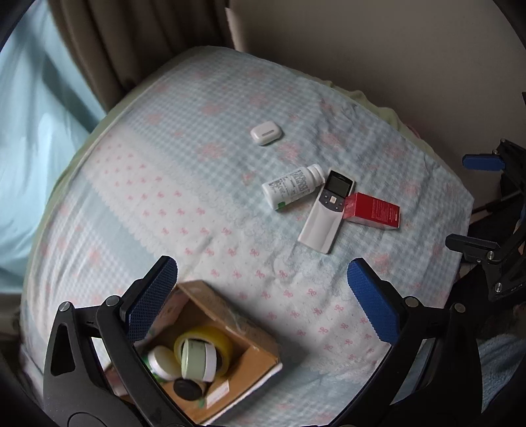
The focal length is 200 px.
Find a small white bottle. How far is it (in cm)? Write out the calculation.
Position in the image: (302, 181)
Edges: (289, 173), (300, 198)
Size in pixels = √((300 − 289)² + (198 − 173)²) = 27 px
Physical size ≈ 4.8 cm
Distance from the camera = focal length × physical size ÷ size in pixels = 200 × 4.8 ÷ 27 = 35.6 cm
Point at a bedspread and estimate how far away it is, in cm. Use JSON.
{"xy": [172, 178], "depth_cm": 38.7}
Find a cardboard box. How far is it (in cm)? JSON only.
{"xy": [364, 209], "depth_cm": 31.6}
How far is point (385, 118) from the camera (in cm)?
42.4
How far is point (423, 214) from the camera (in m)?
0.34
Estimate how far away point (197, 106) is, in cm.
45.0
